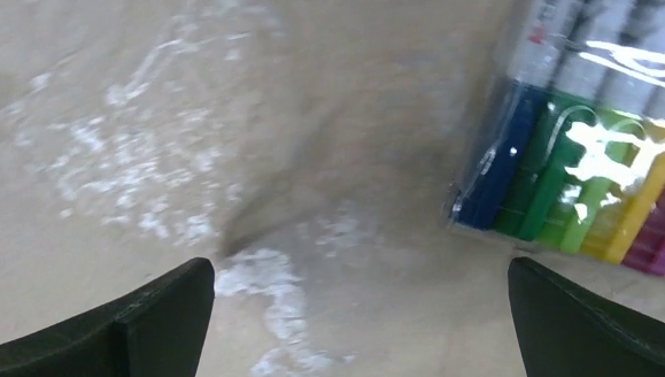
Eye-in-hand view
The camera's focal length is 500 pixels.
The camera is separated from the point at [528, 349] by 12.7 centimeters.
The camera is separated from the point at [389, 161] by 14.2 centimeters.
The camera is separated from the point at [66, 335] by 9.0 centimeters.
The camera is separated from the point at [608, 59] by 12.3 centimeters.
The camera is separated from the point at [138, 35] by 13.8 centimeters.
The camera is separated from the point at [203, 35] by 13.6 centimeters.
